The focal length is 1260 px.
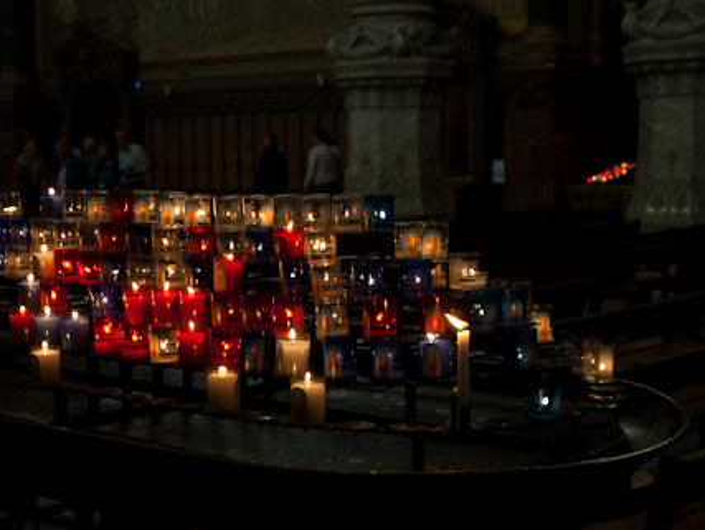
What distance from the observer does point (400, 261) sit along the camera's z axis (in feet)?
12.7

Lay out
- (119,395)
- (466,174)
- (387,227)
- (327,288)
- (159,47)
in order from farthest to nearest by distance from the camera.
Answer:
(159,47) → (466,174) → (387,227) → (327,288) → (119,395)

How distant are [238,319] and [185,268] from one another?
637mm

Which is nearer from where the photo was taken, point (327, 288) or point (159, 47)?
point (327, 288)

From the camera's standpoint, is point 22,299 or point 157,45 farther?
point 157,45

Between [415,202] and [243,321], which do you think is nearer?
[243,321]

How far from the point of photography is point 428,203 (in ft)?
38.0

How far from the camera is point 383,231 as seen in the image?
466 cm

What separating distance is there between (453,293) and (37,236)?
4.79 feet

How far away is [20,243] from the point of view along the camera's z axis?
15.2ft

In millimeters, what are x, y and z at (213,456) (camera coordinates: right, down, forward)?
(-299, 412, 2702)

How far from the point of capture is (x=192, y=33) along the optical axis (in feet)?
69.2

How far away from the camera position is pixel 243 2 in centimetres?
2040

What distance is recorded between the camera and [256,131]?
2012cm

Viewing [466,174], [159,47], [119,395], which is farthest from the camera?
[159,47]

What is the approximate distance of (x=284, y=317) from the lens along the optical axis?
335 cm

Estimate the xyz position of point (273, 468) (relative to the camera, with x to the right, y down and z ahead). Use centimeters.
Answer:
(-16, 42, 261)

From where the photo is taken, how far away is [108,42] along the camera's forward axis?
21673 millimetres

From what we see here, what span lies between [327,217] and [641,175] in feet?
22.8

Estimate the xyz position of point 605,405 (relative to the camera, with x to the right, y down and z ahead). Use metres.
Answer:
(0.63, 0.35, 3.16)

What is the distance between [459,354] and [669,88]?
8.01 m

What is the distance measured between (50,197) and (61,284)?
1822mm

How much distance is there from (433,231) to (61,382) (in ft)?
5.22
